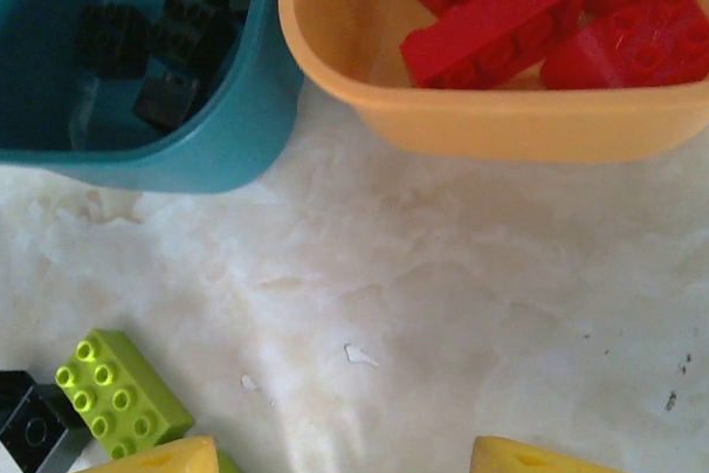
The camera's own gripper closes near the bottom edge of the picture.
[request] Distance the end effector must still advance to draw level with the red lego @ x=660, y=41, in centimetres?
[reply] Roughly 10.8 cm
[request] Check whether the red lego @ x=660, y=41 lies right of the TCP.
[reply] Yes
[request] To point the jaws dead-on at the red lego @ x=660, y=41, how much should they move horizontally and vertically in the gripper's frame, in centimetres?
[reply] Right by 10.9 cm and up by 8.0 cm
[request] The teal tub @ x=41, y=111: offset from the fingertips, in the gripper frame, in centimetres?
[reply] Left by 16.0 cm, up by 5.0 cm and forward by 19.1 cm
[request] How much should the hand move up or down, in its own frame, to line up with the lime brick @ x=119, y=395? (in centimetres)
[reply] Down by 6.0 cm
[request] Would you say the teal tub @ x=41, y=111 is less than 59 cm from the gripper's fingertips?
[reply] Yes
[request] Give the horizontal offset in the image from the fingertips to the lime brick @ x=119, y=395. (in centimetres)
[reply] Left by 9.9 cm
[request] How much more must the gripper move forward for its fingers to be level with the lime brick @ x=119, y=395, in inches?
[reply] Roughly 3.7 in
